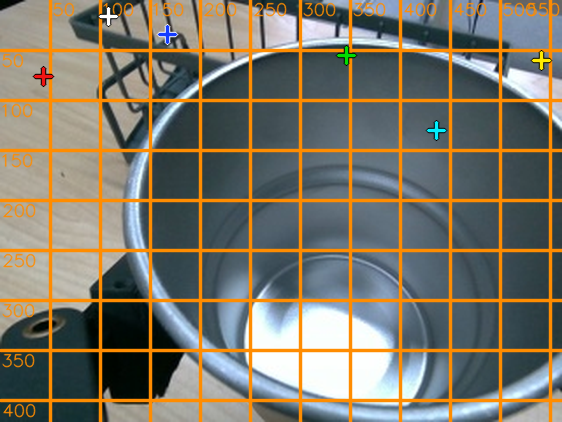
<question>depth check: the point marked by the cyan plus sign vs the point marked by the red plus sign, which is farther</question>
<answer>the point marked by the red plus sign</answer>
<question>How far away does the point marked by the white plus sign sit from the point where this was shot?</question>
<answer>236mm</answer>
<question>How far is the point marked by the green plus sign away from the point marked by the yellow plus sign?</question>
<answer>2088mm</answer>
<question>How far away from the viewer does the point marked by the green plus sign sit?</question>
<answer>77mm</answer>
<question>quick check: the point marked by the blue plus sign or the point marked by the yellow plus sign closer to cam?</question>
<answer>the point marked by the blue plus sign</answer>
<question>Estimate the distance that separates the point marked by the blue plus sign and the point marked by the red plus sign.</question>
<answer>131mm</answer>
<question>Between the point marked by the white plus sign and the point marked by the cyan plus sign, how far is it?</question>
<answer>229mm</answer>
